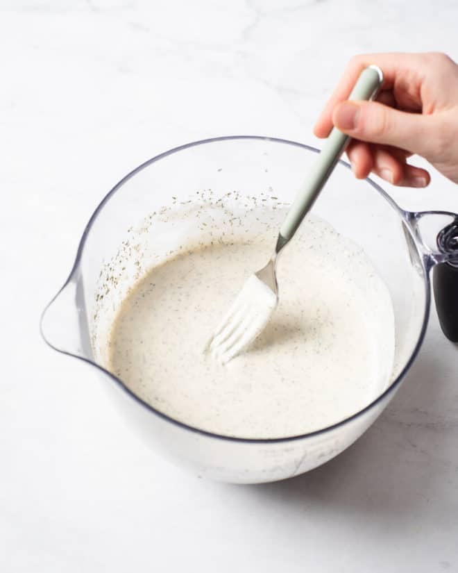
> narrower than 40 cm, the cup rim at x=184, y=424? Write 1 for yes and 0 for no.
1
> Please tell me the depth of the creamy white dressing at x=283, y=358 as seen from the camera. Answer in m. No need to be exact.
Somewhere near 0.69 m.
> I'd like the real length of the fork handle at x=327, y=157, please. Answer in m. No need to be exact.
0.10 m end to end.
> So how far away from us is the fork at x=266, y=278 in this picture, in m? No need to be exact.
It's about 0.70 m away.
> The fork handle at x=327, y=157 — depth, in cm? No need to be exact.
Depth: 61 cm.
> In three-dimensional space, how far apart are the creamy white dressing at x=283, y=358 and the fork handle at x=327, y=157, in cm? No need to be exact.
Around 13 cm.
